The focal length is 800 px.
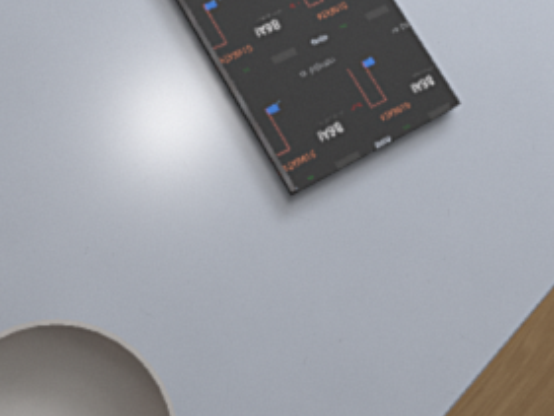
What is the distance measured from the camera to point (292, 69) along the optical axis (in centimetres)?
54.4

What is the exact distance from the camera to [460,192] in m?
0.58

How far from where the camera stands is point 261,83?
533 mm

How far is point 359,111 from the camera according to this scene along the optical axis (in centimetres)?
55.3

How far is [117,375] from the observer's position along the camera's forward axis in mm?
450

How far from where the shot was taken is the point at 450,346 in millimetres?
545

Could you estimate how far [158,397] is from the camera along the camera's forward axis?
442mm

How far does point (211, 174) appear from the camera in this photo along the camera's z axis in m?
0.52
